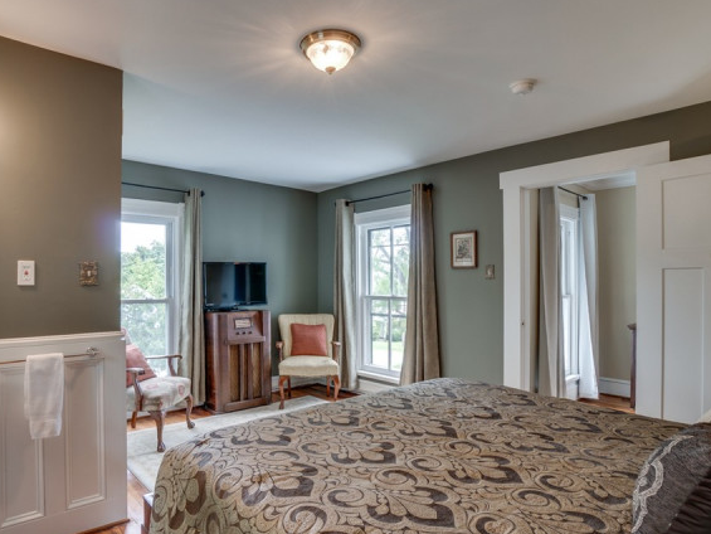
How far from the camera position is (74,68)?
218 cm

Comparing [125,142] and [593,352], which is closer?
[125,142]

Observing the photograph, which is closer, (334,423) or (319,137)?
(334,423)

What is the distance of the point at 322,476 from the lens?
4.10 feet

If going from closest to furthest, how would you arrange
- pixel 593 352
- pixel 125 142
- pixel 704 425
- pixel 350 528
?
1. pixel 350 528
2. pixel 704 425
3. pixel 125 142
4. pixel 593 352

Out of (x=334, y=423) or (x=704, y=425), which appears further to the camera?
(x=334, y=423)

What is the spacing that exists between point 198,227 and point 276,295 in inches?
53.3

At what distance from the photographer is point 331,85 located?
2.66m

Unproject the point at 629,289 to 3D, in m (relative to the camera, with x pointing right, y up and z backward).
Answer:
(3.08, -0.26, -5.40)

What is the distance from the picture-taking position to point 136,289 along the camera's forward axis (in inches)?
165

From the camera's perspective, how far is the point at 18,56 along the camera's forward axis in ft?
6.60

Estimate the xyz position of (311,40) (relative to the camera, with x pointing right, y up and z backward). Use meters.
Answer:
(-0.22, 1.07, -2.11)

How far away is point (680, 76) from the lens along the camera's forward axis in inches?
108

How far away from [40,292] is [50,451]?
0.81 metres

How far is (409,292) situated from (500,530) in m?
3.64

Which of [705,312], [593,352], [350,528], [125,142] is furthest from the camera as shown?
[593,352]

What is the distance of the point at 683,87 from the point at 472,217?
1725 mm

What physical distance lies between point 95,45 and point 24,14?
314mm

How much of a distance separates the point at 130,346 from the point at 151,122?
6.16ft

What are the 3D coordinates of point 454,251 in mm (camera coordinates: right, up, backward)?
(928, 146, -4373)

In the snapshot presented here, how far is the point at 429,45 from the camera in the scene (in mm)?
2264

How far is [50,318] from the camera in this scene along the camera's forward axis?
206 centimetres

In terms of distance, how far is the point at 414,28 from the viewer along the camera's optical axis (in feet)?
6.88
